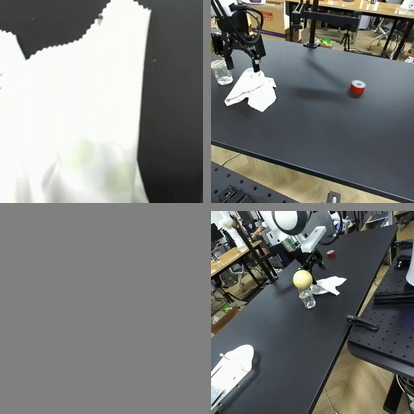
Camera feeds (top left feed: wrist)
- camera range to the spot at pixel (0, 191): 23 cm
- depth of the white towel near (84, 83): 24 cm
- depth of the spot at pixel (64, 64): 23 cm
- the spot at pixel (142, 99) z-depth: 24 cm
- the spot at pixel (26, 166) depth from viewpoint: 23 cm
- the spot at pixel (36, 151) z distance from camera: 23 cm
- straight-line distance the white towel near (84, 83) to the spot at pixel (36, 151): 5 cm
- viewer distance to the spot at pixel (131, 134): 24 cm
